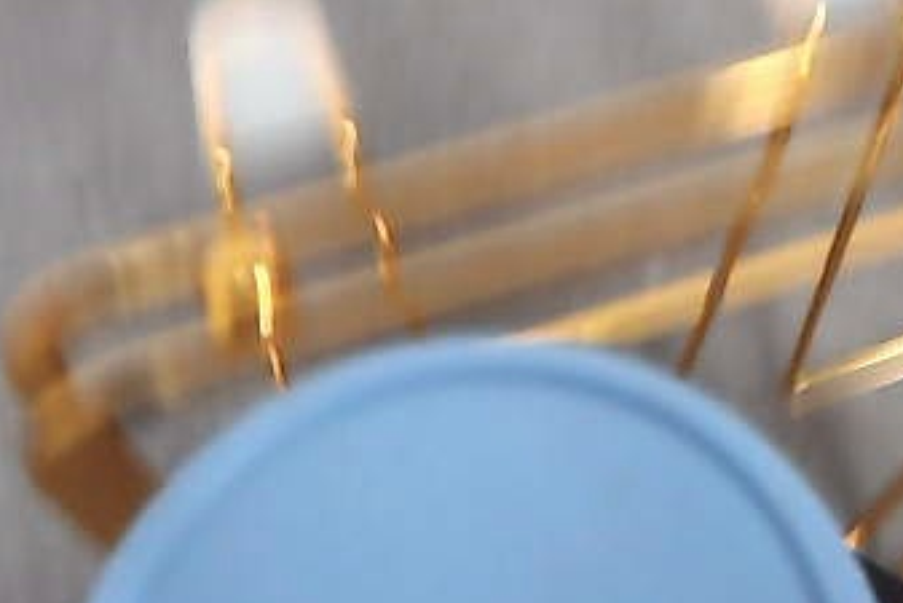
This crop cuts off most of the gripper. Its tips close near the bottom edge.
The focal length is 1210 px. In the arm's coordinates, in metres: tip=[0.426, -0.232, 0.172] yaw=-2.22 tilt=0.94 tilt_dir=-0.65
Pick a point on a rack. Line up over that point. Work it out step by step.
Rack: at (652, 205)
Going straight down, the gripper lands at: (509, 585)
Gap right in the picture ≈ 0.039 m
Gap up in the picture ≈ 0.169 m
Picture right, in the arm's axes = (cos(yaw), sin(yaw)) = (cos(-2.22), sin(-2.22)) = (-0.605, -0.797)
Picture up, in the arm's axes = (-sin(yaw), cos(yaw)) = (0.797, -0.605)
Move = gap right · picture right + gap up · picture up = 0.039 · (-0.605, -0.797) + 0.169 · (0.797, -0.605) = (0.111, -0.133) m
Target = tip + move = (0.426, -0.232) + (0.111, -0.133) = (0.537, -0.365) m
Length of the move = √(0.111² + (-0.133)²) = 0.173 m
Lined up to begin with (within 0.02 m)? 0.173 ≥ 0.02, so no
